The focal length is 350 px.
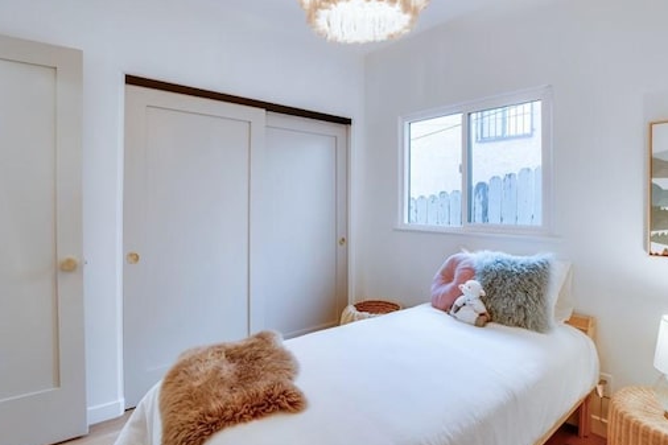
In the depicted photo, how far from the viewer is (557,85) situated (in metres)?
2.03

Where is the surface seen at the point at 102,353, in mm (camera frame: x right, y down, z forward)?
(-1396, 791, 2336)

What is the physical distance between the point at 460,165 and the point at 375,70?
134 cm

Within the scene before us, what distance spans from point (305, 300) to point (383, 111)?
190cm

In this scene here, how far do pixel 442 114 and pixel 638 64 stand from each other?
4.28 ft

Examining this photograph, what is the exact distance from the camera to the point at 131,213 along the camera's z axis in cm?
241

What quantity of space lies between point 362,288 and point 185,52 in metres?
2.50

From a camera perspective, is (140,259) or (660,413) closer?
(660,413)

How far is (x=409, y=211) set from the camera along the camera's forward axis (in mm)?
3150

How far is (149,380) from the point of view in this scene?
253 centimetres

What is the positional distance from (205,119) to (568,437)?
3071mm

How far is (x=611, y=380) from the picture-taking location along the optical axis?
1.87 meters

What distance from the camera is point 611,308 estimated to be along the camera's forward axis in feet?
6.11

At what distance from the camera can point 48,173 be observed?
207cm

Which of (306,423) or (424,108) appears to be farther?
(424,108)

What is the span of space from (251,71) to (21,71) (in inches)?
52.6

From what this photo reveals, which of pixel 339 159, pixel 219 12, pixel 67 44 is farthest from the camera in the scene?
pixel 339 159

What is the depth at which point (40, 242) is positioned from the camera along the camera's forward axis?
2.07 m

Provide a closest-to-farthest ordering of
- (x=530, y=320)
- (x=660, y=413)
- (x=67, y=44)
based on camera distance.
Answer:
(x=660, y=413) < (x=530, y=320) < (x=67, y=44)

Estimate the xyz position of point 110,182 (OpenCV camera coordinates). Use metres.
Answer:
(-1.37, -0.26, 2.32)

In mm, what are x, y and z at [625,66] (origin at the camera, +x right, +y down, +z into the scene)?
(1619, -866, 1742)

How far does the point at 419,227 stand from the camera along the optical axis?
296 cm

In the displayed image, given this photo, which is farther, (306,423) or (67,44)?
(67,44)
